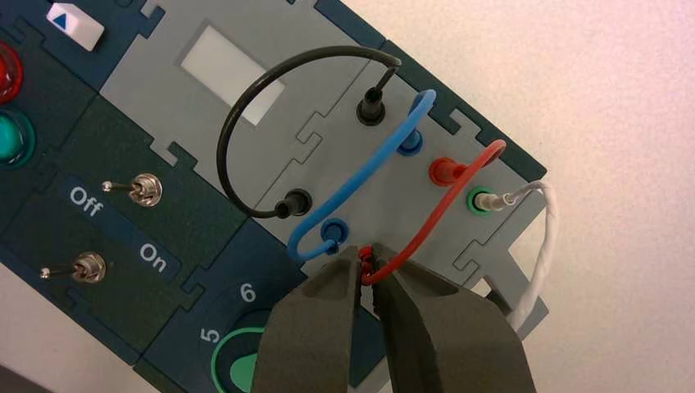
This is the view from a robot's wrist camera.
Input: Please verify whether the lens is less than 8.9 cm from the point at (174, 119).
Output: no
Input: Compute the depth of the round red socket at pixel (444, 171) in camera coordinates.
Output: Close to 16.2 cm.
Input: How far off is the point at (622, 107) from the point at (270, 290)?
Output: 26.2 cm or so.
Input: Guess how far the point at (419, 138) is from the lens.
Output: Roughly 16.3 cm.
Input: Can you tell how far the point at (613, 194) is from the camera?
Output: Close to 24.4 cm.
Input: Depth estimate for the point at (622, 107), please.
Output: It's roughly 23.8 cm from the lens.
